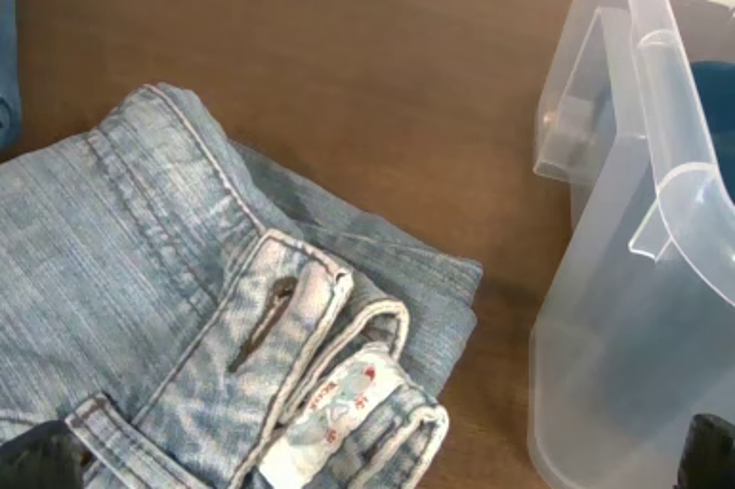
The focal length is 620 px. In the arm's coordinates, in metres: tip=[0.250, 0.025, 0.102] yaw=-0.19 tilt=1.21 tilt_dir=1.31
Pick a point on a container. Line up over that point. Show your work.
Container: at (692, 325)
Where the gripper would land: below the picture
Gap right in the picture ≈ 0.078 m
Gap up in the picture ≈ 0.044 m
Picture right, in the arm's axes = (cos(yaw), sin(yaw)) = (cos(-0.19), sin(-0.19)) = (0.982, -0.189)
Picture up, in the arm's axes = (-sin(yaw), cos(yaw)) = (0.189, 0.982)
Move = gap right · picture right + gap up · picture up = 0.078 · (0.982, -0.189) + 0.044 · (0.189, 0.982) = (0.085, 0.028) m
Target = tip + move = (0.250, 0.025) + (0.085, 0.028) = (0.335, 0.053) m
Distance to move = √(0.085² + 0.028²) = 0.089 m
Already lined up (within 0.02 m)? 0.089 ≥ 0.02, so no
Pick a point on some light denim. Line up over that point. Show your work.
Light denim: at (46, 297)
Where the gripper would land: below the picture
Gap right in the picture ≈ -0.092 m
Gap up in the picture ≈ 0.074 m
Picture right, in the arm's axes = (cos(yaw), sin(yaw)) = (cos(-0.19), sin(-0.19)) = (0.982, -0.189)
Picture up, in the arm's axes = (-sin(yaw), cos(yaw)) = (0.189, 0.982)
Move = gap right · picture right + gap up · picture up = -0.092 · (0.982, -0.189) + 0.074 · (0.189, 0.982) = (-0.076, 0.090) m
Target = tip + move = (0.250, 0.025) + (-0.076, 0.090) = (0.174, 0.115) m
Distance to move = √((-0.076)² + 0.090²) = 0.118 m
Already lined up (within 0.02 m)? 0.118 ≥ 0.02, so no
